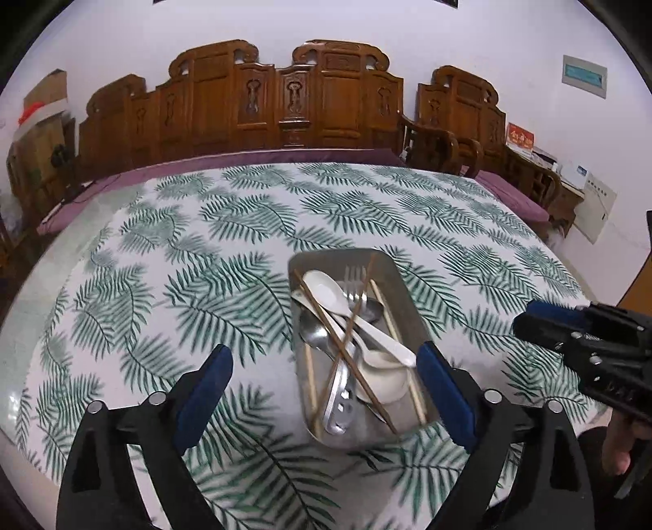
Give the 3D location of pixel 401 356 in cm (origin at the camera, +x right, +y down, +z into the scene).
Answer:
(6.8, 7.2, 21.1)

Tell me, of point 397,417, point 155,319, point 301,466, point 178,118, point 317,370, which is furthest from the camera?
point 178,118

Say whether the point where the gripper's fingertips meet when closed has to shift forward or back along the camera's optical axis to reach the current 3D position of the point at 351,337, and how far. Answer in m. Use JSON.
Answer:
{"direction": "forward", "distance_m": 0.114}

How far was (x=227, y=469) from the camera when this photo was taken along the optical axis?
158mm

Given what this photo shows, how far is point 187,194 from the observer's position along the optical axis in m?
0.521

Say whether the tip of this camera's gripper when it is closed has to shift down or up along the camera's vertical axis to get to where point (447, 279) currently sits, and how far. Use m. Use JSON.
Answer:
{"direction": "up", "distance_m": 0.032}

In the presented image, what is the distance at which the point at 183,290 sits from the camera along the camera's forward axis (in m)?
0.302

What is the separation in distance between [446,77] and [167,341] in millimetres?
1756

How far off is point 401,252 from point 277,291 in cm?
20.6

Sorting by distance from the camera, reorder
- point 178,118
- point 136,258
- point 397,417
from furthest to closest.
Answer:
point 178,118, point 136,258, point 397,417

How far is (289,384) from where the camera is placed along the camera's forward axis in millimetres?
226

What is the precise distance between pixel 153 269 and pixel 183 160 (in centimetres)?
110.1

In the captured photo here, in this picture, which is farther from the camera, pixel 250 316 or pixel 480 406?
pixel 250 316

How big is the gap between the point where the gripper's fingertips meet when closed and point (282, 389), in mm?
124

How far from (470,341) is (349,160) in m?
1.025

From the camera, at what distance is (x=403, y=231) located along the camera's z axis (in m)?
0.435

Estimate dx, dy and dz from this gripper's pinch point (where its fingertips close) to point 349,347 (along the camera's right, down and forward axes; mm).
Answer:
(24, 34, 109)

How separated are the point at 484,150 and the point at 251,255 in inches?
65.72

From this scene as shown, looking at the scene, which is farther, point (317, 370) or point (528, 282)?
point (528, 282)

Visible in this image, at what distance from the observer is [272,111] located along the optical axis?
42.63 inches

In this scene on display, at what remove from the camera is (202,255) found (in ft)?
1.174

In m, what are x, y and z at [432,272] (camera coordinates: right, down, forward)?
(0.163, -0.007, 0.358)

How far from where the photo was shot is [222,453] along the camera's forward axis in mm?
168

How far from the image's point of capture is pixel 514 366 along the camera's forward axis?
0.239 m

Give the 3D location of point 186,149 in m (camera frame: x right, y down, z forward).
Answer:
(-0.769, -0.704, 1.094)

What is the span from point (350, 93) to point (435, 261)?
1188 millimetres
